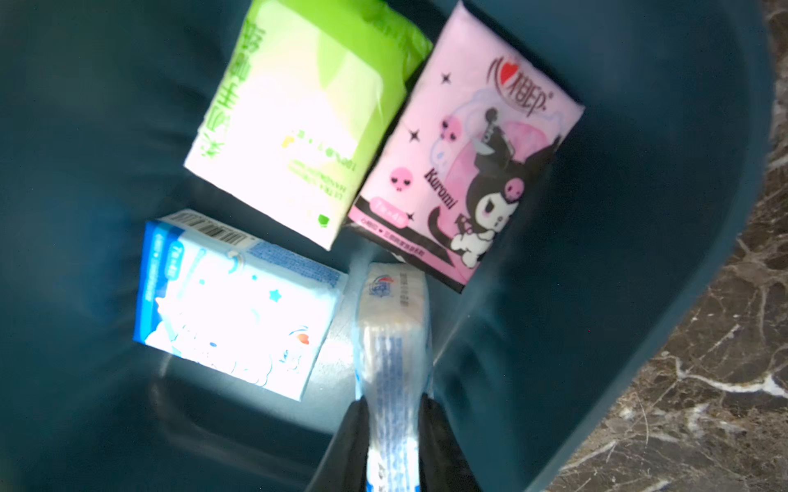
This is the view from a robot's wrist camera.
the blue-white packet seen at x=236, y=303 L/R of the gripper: left
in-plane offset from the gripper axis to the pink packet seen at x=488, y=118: 2.9 cm right, then 8.4 cm up
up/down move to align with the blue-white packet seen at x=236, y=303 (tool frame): 2.4 cm up
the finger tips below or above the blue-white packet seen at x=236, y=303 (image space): below
